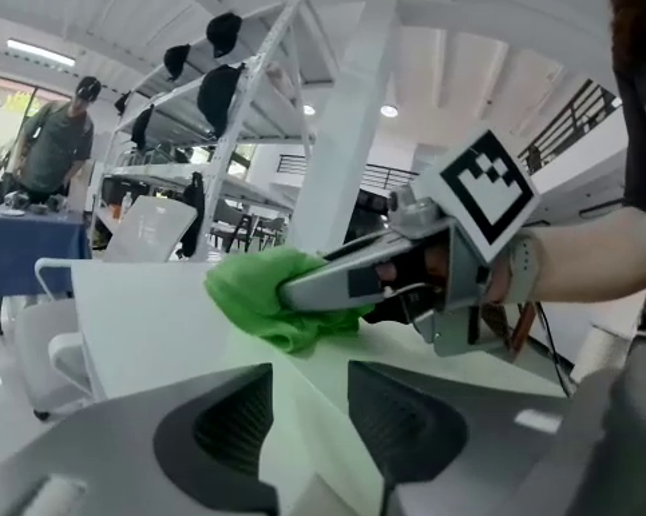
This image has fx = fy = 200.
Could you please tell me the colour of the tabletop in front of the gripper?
It is white.

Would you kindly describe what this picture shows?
A hand-held gripper presses a bunched-up piece of fabric onto a tabletop in a bright indoor space, with metal shelving, chairs and a person in the background.

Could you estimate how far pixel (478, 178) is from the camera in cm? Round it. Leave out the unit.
9

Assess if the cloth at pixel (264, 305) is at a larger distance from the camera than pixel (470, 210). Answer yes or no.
Yes.

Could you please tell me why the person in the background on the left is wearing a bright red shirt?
The person on the left is actually wearing a dark greyish-green shirt, not a bright red one.

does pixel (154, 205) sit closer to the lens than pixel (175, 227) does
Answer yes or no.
No.

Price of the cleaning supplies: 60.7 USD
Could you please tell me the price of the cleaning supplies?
The price of the cleaning supplies is 60.7 USD.

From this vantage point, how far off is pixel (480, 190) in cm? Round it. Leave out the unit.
9

